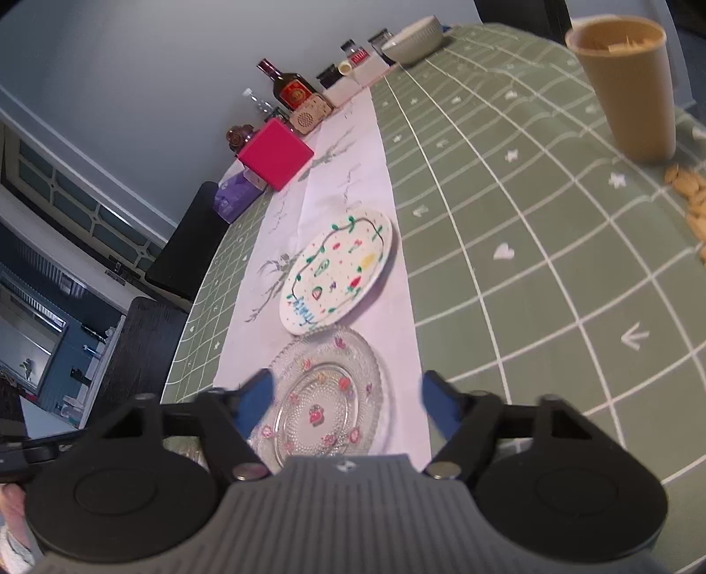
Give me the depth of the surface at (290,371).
I'd estimate 29.3 cm.

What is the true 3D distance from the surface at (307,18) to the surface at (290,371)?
Somewhere around 92.1 cm.

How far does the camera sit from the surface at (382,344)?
That's 23.6 cm.

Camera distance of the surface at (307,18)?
That's 66.6 cm.

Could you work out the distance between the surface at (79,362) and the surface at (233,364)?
About 227.9 cm.

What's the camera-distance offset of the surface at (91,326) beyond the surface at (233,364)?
Around 150.6 cm deeper.

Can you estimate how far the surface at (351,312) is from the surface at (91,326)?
Just about 250.2 cm.

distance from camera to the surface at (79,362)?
Maybe 175.4 cm.

